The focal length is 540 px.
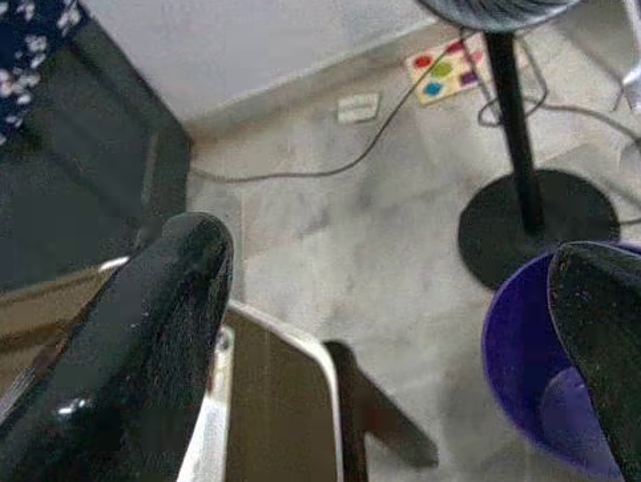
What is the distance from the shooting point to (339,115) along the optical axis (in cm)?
131.9

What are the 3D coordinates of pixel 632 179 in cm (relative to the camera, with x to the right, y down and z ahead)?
(56.0, -11.0, 92.8)

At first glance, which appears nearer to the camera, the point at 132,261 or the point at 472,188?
the point at 132,261

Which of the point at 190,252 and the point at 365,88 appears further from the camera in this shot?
the point at 365,88

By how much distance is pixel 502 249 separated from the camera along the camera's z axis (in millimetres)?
935

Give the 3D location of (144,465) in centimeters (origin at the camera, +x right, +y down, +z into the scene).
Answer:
(-2.1, 2.7, 6.9)

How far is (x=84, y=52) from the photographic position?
114.7 centimetres

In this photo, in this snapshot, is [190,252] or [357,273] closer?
[190,252]

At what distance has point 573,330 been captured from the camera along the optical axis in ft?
0.307

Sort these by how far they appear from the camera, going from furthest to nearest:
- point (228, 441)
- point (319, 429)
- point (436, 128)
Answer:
point (436, 128)
point (319, 429)
point (228, 441)

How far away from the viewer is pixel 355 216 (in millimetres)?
1133

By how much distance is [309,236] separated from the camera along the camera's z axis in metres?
1.153

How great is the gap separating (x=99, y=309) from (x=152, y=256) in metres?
0.014

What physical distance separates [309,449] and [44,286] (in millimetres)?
199

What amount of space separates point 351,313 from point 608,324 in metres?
0.939

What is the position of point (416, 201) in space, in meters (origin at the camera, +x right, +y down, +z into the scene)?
(0.197, -0.080, 1.088)

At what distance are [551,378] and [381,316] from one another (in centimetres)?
30.8

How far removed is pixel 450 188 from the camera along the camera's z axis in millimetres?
1075

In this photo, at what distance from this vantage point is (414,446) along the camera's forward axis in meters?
0.767

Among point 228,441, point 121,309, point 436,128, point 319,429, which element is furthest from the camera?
point 436,128

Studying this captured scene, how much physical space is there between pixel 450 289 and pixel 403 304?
88 mm

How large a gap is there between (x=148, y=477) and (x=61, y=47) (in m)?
1.078

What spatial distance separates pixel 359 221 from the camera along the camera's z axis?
112.0cm
